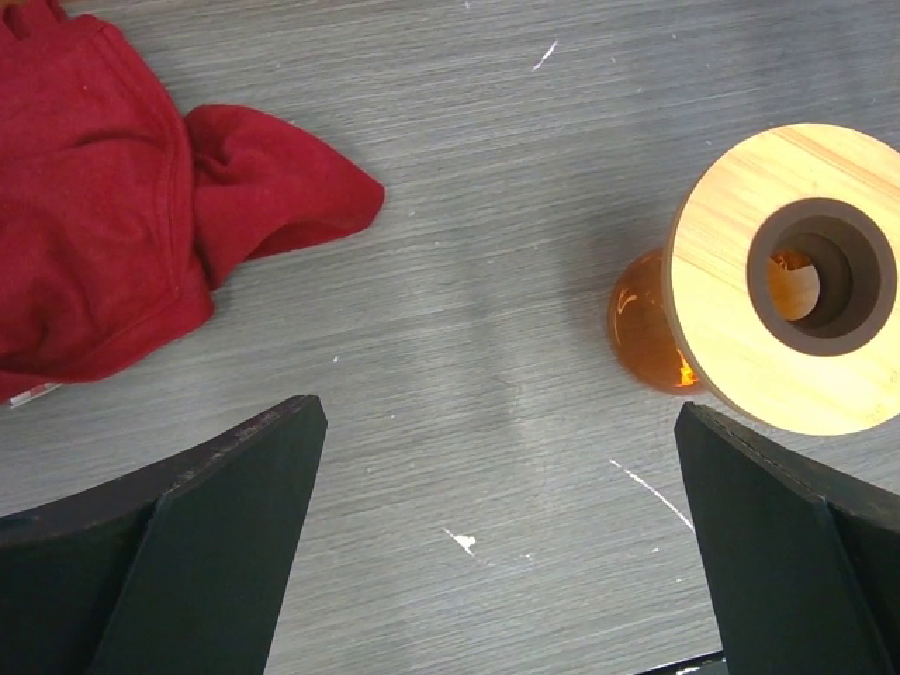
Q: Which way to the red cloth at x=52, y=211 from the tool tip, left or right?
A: left
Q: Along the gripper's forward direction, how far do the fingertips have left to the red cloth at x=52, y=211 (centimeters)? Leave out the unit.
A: 14.8
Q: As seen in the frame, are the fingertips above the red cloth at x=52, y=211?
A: no
